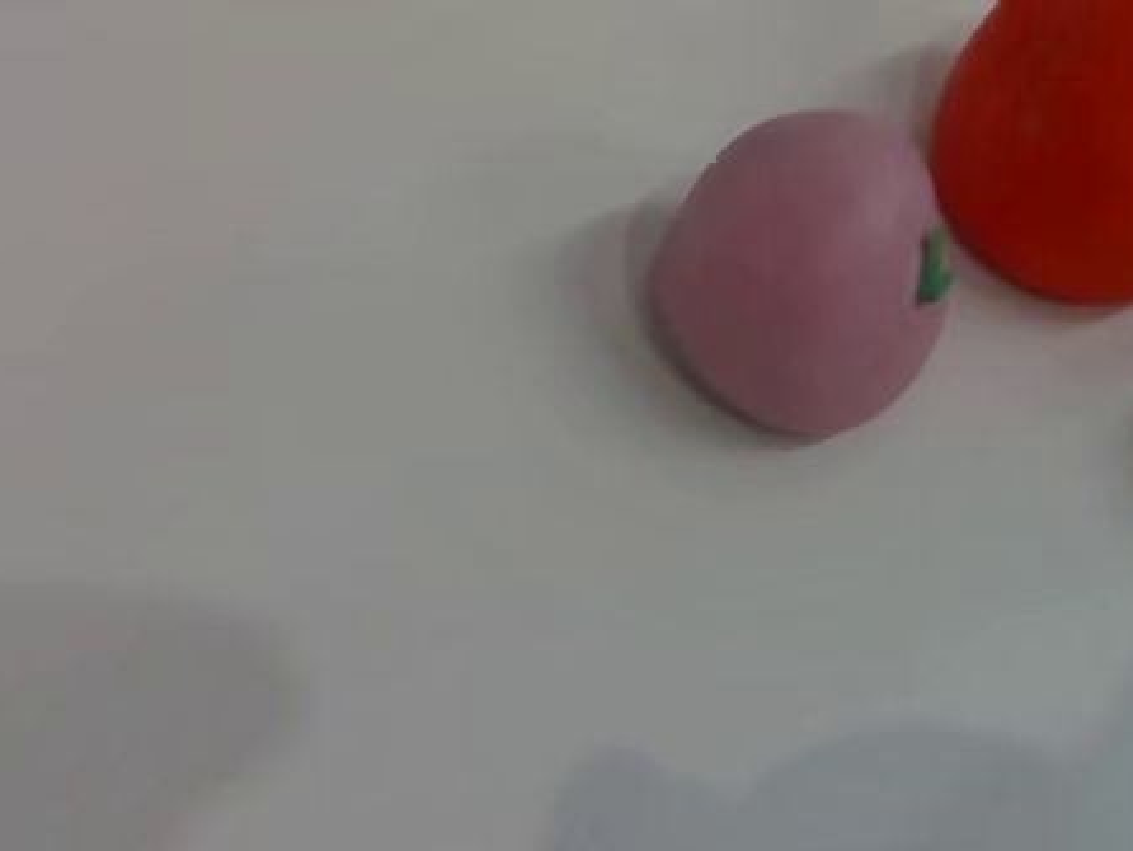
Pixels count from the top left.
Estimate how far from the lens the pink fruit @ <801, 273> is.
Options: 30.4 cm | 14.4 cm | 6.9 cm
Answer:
30.4 cm
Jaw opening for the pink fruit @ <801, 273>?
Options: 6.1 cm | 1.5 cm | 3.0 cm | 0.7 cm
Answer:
6.1 cm
